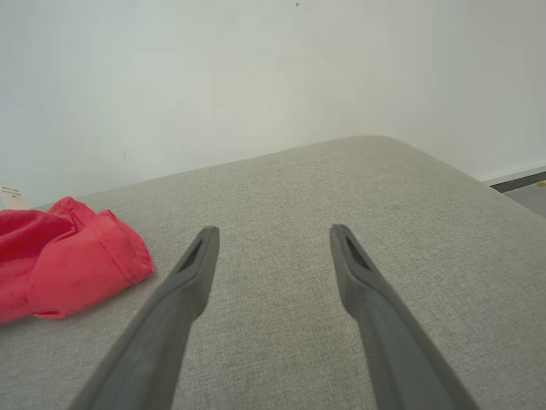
Question: What's the distance from my viewpoint to pixel [374, 109] (cm)? Digits only.
Answer: 62.0

Question: What's the distance from my viewpoint to pixel [503, 216] (cm)? Digits only.
Answer: 24.5

Question: What's the distance from my viewpoint to pixel [294, 294] (cm)? Digits only.
Answer: 20.0

Question: What's the distance from my viewpoint to pixel [516, 119] (cm)? Digits only.
Answer: 69.1

Question: What's the distance from my viewpoint to pixel [176, 181] (cm)? Digits only.
Answer: 40.7

